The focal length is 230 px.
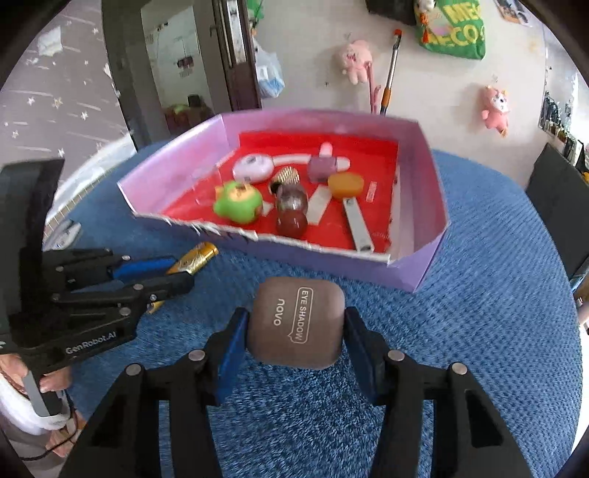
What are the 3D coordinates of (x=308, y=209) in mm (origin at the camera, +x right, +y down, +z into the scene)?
(13, -45, 219)

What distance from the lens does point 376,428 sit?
9.4 cm

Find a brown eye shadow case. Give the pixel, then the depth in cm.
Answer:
(296, 325), 10.4 cm

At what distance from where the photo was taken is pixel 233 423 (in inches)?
4.07

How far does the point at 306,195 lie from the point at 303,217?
0.030m

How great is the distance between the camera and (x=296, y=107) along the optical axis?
1.094 meters

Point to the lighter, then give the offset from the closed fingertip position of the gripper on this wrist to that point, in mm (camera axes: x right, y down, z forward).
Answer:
(195,257), offset (-79, -35, 34)

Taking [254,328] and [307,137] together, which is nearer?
[254,328]

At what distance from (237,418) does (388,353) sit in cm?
9.7

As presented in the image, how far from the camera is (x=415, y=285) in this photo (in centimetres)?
14.1

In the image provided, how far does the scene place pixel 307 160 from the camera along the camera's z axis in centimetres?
28.9

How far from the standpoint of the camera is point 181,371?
0.064m

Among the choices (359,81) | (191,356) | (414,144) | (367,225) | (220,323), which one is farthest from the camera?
(359,81)

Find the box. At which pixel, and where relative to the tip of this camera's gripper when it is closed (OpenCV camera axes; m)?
[423, 272], offset (0.082, -0.025, 0.000)

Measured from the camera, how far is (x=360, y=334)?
0.295 feet

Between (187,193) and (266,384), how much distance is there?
25.5 centimetres

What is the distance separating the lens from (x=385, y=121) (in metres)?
0.239

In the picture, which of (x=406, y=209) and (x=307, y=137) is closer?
(x=406, y=209)

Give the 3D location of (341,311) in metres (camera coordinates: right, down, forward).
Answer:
(0.023, 0.028, 0.109)

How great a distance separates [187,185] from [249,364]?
26.1 cm
